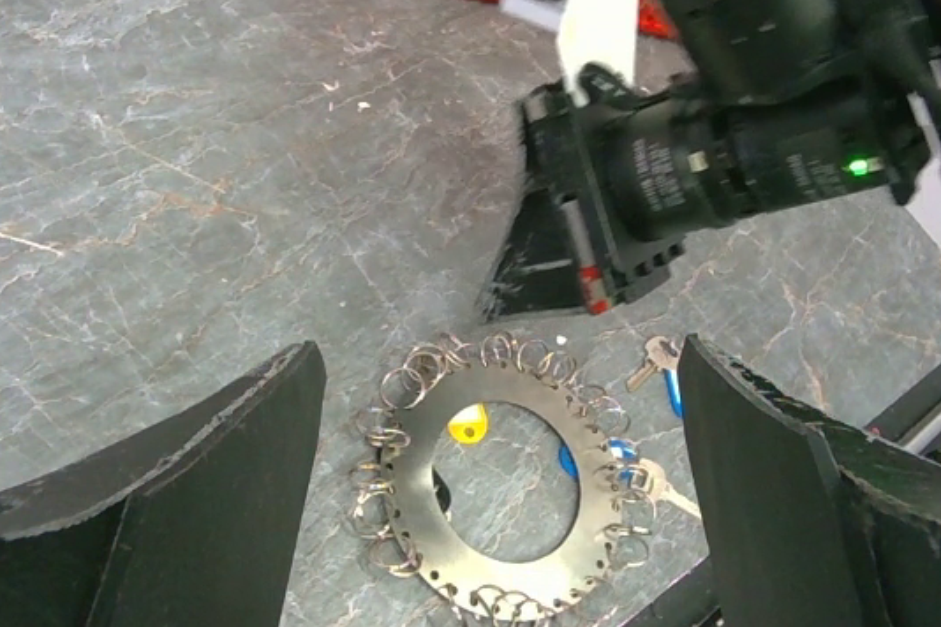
In a mirror-image copy of this picture, where would the yellow tag at [469, 423] be relative to the key at [656, 485]: left or right?
right

If the next step is grabbing the key at [656, 485], which way, left or right in the camera image, should the gripper head?
right

